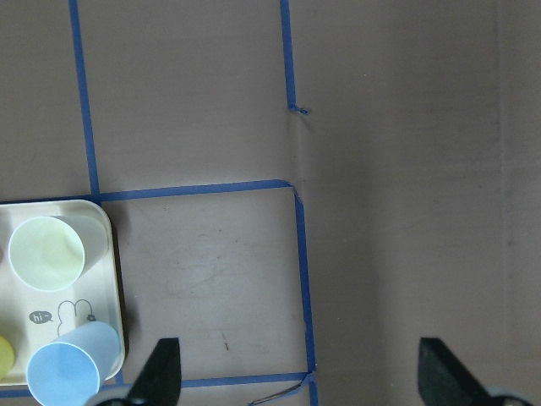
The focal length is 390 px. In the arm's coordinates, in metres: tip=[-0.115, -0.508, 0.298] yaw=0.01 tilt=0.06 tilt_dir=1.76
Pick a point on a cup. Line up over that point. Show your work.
Cup: at (51, 249)
Where the gripper would land: (288, 238)
Error right in the image ≈ -0.287 m
Error up in the image ≈ -0.008 m
Image right, in the arm's axes = (cos(yaw), sin(yaw)) = (cos(0.01), sin(0.01)) = (1.000, 0.010)
Image up, in the arm's axes = (-sin(yaw), cos(yaw)) = (-0.010, 1.000)
Move = error right · image right + error up · image up = -0.287 · (1.000, 0.010) + (-0.008) · (-0.010, 1.000) = (-0.287, -0.011) m
New position = tip + move = (-0.115, -0.508) + (-0.287, -0.011) = (-0.402, -0.519) m
Length of the move = √((-0.287)² + (-0.011)²) = 0.287 m
Lined up to begin with (within 0.02 m)? 0.287 ≥ 0.02, so no
